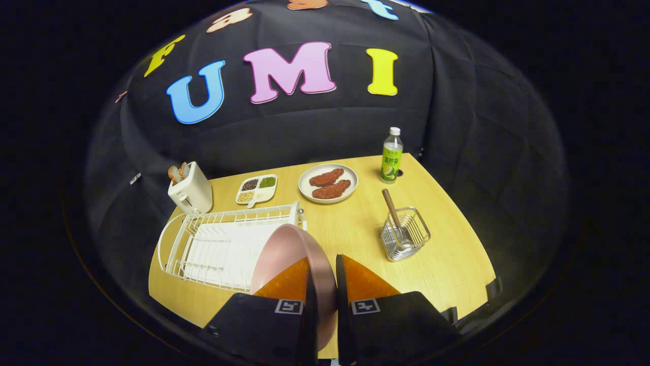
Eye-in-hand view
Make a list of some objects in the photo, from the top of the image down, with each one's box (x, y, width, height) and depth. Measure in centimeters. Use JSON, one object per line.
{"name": "green bottle", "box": [380, 127, 23, 57], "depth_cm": 45.2}
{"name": "white toaster", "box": [168, 162, 45, 53], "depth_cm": 42.5}
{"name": "white plate", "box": [298, 164, 61, 39], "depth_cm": 55.0}
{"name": "brown steak", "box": [309, 168, 35, 19], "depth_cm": 56.5}
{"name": "white divided tray", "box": [235, 174, 43, 34], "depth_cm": 53.8}
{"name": "brown steak", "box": [312, 179, 39, 20], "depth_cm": 51.7}
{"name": "white dish rack", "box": [157, 201, 150, 91], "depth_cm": 37.8}
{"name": "metal wire basket", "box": [381, 206, 50, 55], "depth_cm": 34.4}

